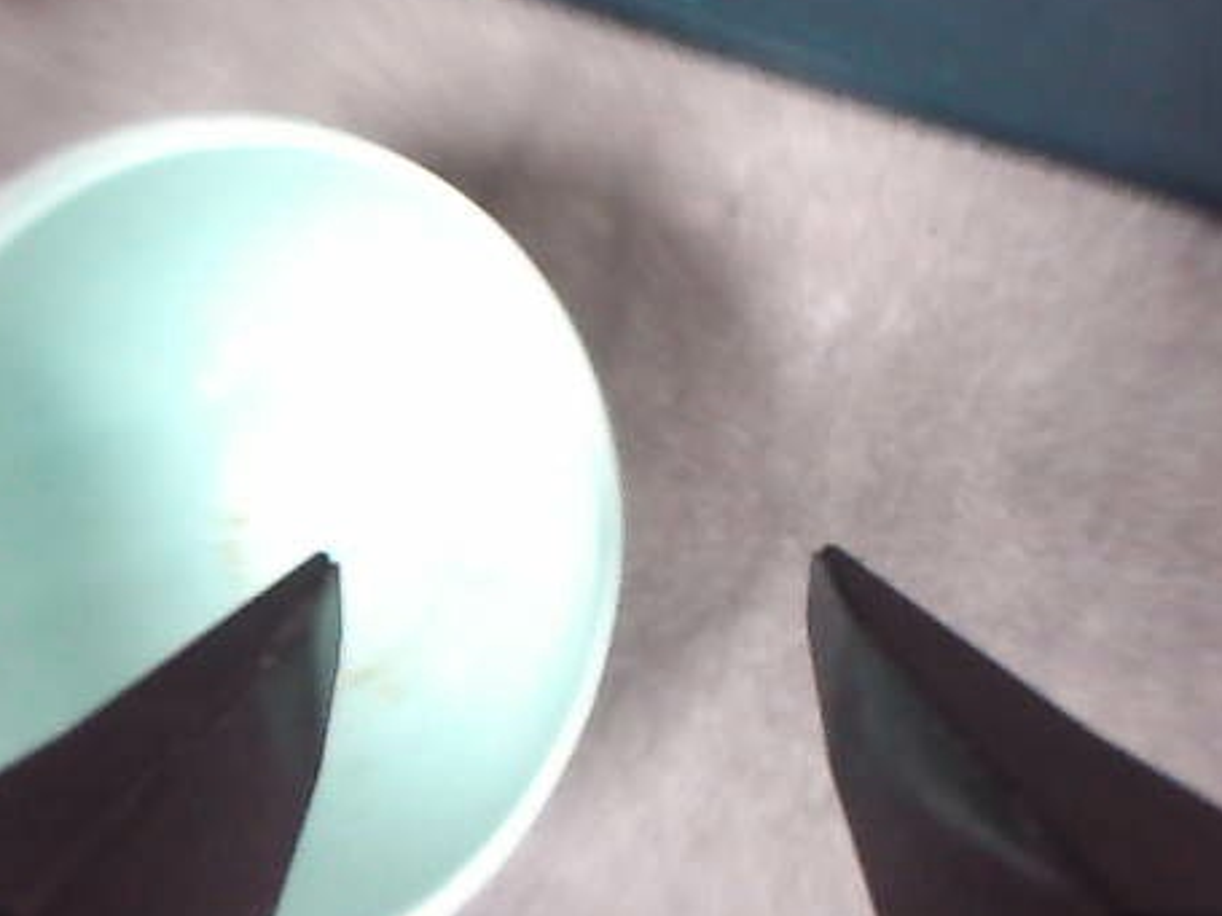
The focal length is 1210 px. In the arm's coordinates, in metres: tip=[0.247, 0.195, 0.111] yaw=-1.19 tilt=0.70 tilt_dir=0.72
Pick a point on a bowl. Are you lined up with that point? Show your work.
Bowl: at (218, 350)
Where the gripper would land if lowered straight down: (715, 618)
Offset right in the image: about -0.087 m
Offset up in the image: about 0.047 m
Image right, in the arm's axes = (cos(yaw), sin(yaw)) = (cos(-1.19), sin(-1.19)) = (0.372, -0.928)
Image up, in the arm's axes = (-sin(yaw), cos(yaw)) = (0.928, 0.372)
Move = offset right * image right + offset up * image up = -0.087 * (0.372, -0.928) + 0.047 * (0.928, 0.372) = (0.011, 0.098) m
Target = tip + move = (0.247, 0.195) + (0.011, 0.098) = (0.258, 0.293) m
Distance to move = sqrt(0.011^2 + 0.098^2) = 0.099 m
Lined up (within 0.02 m)? 0.099 >= 0.02, so no
